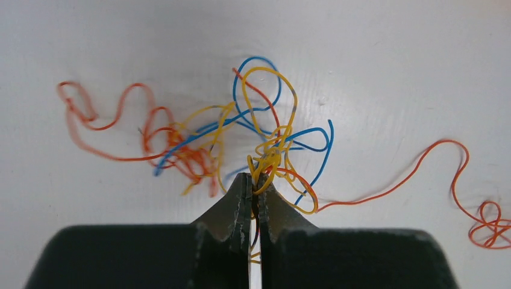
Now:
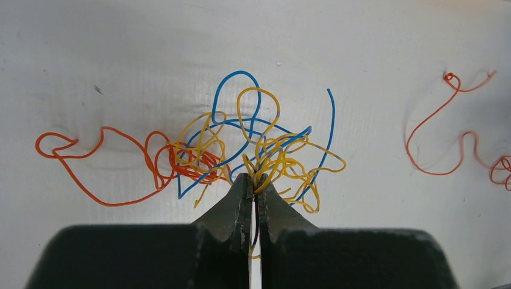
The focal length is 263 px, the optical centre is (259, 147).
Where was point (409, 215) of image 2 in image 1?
[479, 275]
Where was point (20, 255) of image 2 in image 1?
hidden
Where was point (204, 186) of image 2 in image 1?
hidden
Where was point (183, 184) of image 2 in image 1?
hidden
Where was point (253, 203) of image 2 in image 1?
on the gripper
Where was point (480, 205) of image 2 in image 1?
out of view
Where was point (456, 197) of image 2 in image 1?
out of view
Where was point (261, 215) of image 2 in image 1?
on the gripper
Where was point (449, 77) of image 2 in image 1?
out of view
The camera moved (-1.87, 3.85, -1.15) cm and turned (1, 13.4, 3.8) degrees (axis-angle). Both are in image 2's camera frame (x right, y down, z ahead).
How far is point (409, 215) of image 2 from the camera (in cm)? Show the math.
Match in image 1: (479, 275)
Lens distortion: small
Corrected for the turn = (479, 275) rotated by (-1, -13.4, -3.8) degrees = (398, 250)
Disparity in y = 250 − 215 = 35 px
Pixels from centre = 250 − 147 = 103 px
Depth = (focal length × move down − pixels from centre × move ahead) / disparity = (263 × 3.85 − 103 × (-1.15)) / 35 = (1012.55 − (-118.45)) / 35 = 1131 / 35 = 32.3 cm
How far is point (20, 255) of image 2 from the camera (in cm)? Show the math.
Match in image 1: hidden, so can't triangulate
Depth by eye ≈ 18.0 cm
